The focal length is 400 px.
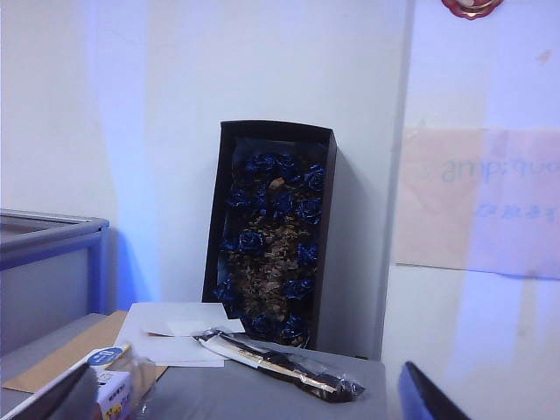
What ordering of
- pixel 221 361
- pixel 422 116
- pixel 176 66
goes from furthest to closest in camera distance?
pixel 176 66
pixel 422 116
pixel 221 361

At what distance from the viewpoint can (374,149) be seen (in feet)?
2.600

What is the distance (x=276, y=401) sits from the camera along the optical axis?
42.5cm

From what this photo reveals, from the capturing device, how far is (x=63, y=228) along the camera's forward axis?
0.756 metres

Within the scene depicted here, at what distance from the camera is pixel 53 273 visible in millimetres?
749

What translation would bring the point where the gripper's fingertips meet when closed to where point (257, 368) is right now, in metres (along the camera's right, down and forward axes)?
(-0.024, 0.155, 0.384)

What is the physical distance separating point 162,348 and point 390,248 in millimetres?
360

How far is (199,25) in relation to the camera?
0.841 metres

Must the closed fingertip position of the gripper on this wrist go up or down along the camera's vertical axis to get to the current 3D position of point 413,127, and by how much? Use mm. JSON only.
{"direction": "up", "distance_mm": 159}

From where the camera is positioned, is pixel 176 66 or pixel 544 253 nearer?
pixel 544 253

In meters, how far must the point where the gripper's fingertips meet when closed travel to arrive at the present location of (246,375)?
0.409

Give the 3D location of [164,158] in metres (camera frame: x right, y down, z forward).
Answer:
(-0.268, -0.110, 0.882)

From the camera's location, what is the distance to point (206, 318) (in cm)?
62.3

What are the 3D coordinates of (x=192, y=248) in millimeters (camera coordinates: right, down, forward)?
(-207, 90, 887)

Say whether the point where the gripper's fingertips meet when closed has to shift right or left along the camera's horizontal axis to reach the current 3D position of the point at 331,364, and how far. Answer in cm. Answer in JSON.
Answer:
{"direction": "right", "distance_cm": 6.8}

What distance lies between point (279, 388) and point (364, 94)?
56.8cm

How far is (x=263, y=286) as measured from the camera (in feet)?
2.406

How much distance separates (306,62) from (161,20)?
0.331 meters

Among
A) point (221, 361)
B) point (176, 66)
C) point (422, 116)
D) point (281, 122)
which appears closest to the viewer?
point (221, 361)

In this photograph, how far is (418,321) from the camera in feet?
2.029

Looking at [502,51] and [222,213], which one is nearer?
[502,51]

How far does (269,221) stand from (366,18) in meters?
0.435

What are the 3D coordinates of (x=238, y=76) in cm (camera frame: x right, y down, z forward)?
(-9.8, -27.6, 83.4)

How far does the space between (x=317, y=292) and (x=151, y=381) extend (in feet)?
1.082

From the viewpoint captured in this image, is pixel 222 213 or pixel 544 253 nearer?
pixel 544 253

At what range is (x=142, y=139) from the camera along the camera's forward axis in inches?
34.97

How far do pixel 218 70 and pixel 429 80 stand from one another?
44.6 cm
